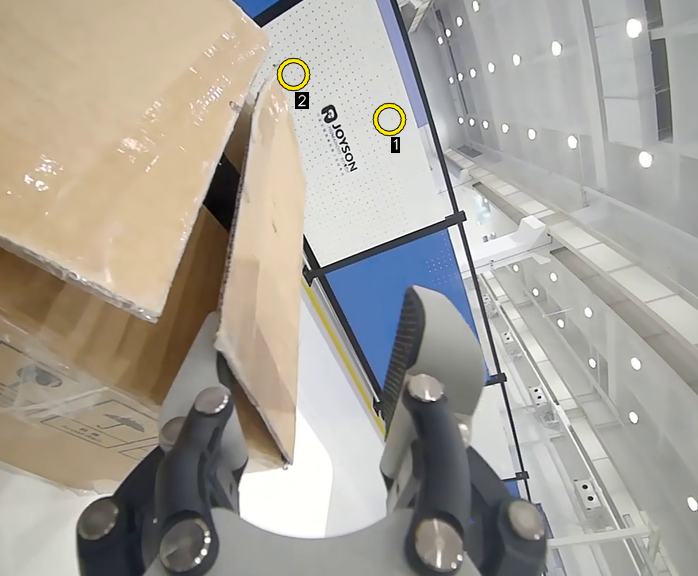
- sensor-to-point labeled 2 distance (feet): 7
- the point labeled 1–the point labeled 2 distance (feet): 2
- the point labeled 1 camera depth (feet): 7
